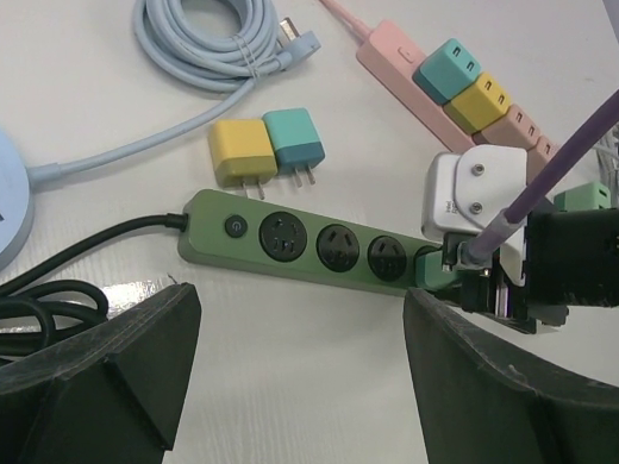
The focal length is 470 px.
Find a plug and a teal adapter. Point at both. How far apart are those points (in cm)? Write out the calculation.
Plug: pixel (297, 143), depth ≈ 36.0 cm
Teal adapter: pixel (449, 70), depth ≈ 41.5 cm
Gap across the image ≈ 15.5 cm
Depth gap = 41.5 - 36.0 = 5.5 cm
Distance = √(gap across the image² + depth gap²) = √(15.5² + 5.5²) = 16.4 cm
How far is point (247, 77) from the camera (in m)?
0.363
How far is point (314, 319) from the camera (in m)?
0.358
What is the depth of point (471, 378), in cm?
8.2
